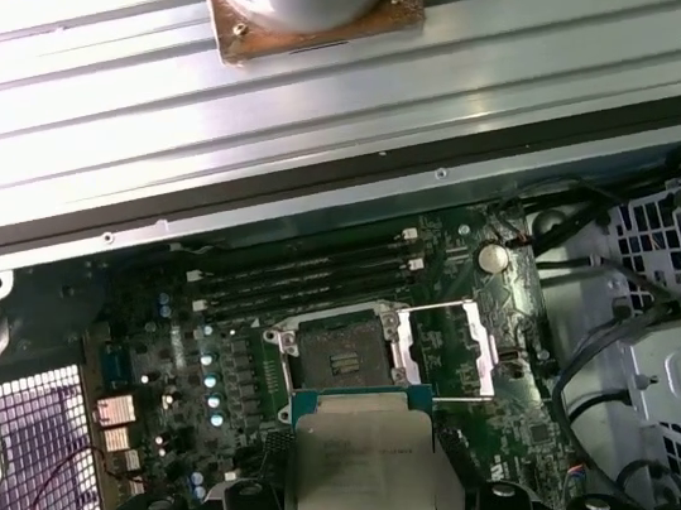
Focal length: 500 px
How far does the spot at (380, 162) lie from the point of view of this shot? A rough figure will do.

202 mm

Which of the spot at (643, 400) or the spot at (584, 221) is the shorter distance from the camera?

the spot at (643, 400)

Depth reading at the spot at (156, 442)? A rough figure will do.

338 mm

Does the spot at (679, 167) or the spot at (247, 104) sit farther from the camera?

the spot at (247, 104)

Find the distance between the spot at (498, 243) and the spot at (584, 221). A rough figure will do.

66 mm

Compute the depth of the spot at (498, 243) in camera coordinates. A rough figure will do.

348 mm

